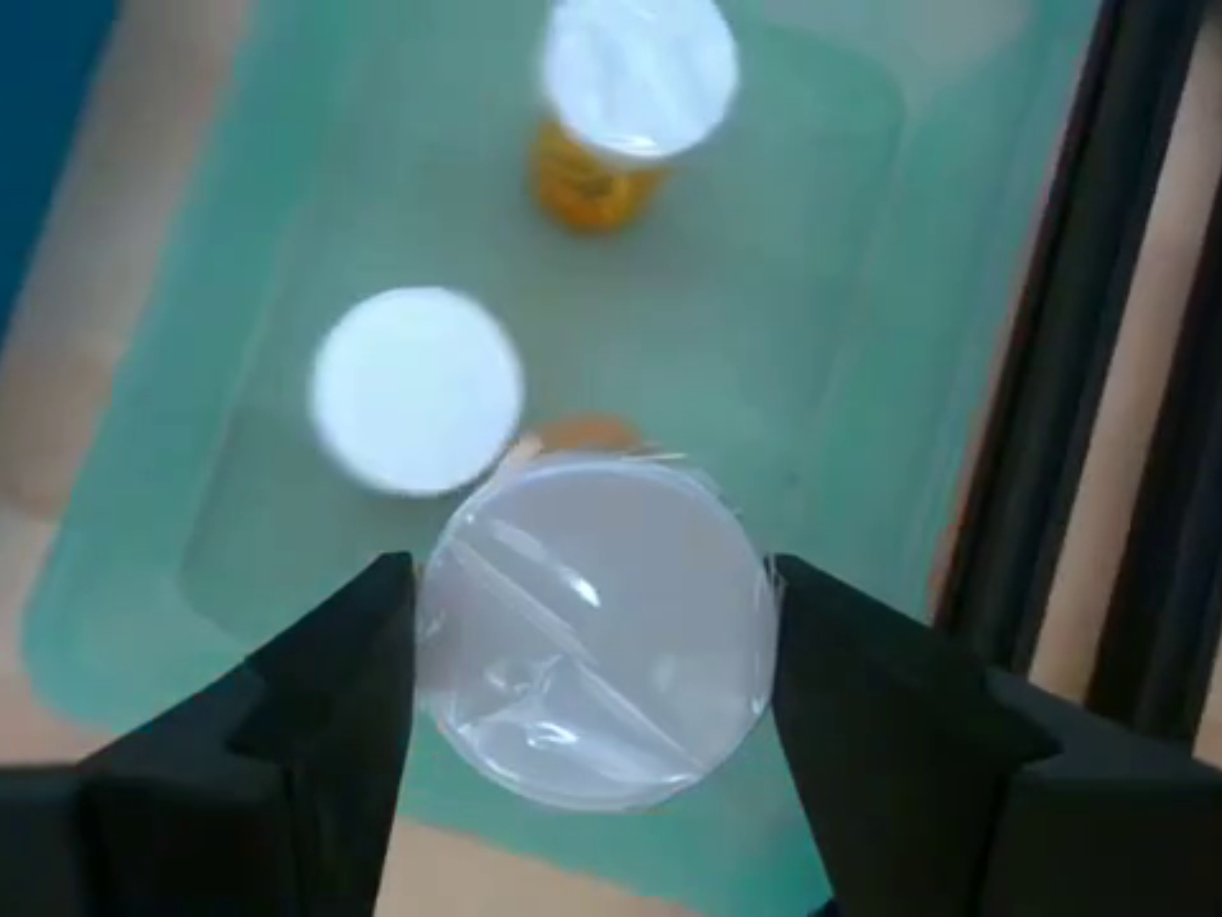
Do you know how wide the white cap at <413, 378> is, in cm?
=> The white cap at <413, 378>: about 4.5 centimetres.
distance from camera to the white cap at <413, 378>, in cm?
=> The depth is 17.7 centimetres.
